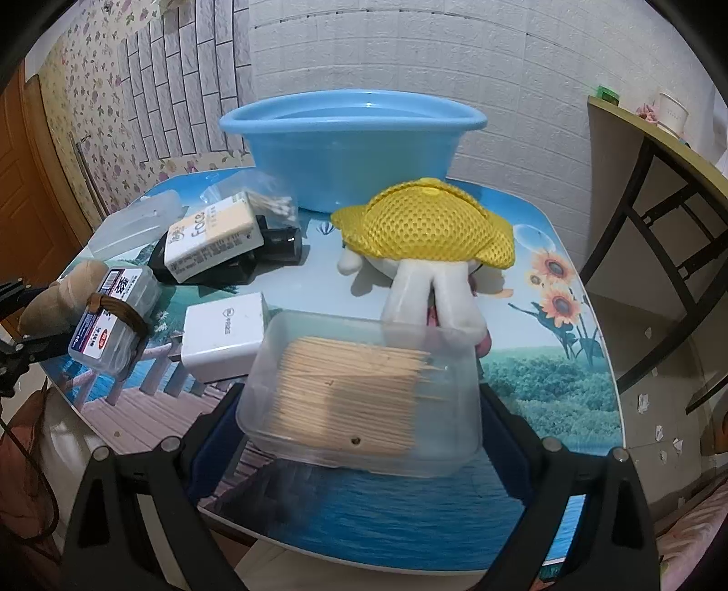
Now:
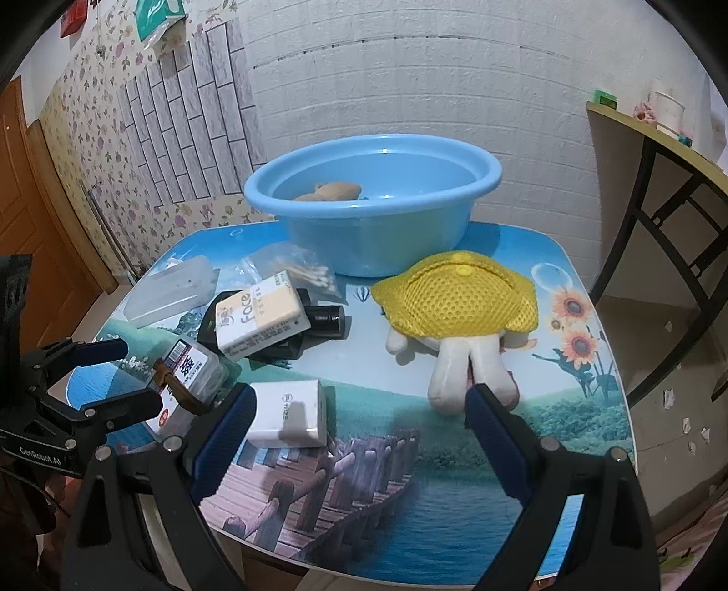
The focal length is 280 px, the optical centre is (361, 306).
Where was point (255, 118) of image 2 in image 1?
[250, 77]
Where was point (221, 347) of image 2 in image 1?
[167, 263]
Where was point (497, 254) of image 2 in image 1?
hidden
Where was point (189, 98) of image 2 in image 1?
[186, 54]
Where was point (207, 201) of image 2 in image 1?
[192, 157]
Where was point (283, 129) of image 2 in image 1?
[276, 89]
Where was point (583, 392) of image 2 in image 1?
[565, 352]
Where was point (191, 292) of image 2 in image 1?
[154, 223]
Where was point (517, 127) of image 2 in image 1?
[513, 109]
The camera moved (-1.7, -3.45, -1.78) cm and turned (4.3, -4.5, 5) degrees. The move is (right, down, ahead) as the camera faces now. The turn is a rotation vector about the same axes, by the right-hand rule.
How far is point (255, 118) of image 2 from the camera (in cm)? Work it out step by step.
In image 1: (250, 77)
Lens distortion: too large to triangulate
Estimated depth ≈ 62.3 cm
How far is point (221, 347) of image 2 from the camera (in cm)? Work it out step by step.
In image 1: (167, 263)
Lens distortion: too large to triangulate
Estimated depth ≈ 16.7 cm
